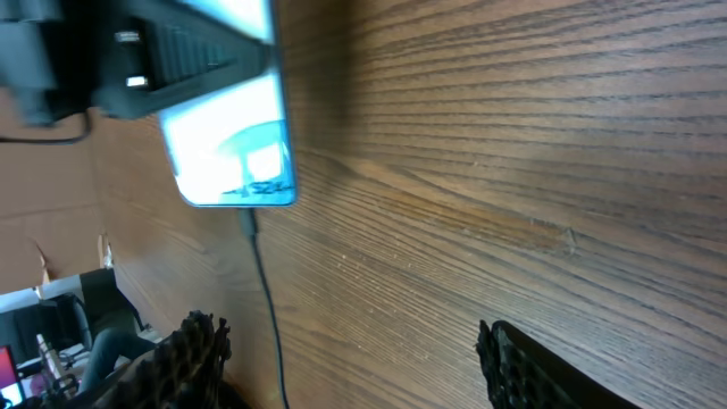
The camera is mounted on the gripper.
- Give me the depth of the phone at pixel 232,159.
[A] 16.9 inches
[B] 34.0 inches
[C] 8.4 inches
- [C]
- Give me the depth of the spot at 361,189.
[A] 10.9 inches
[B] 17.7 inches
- [A]
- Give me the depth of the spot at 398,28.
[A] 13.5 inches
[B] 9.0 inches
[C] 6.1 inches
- [B]
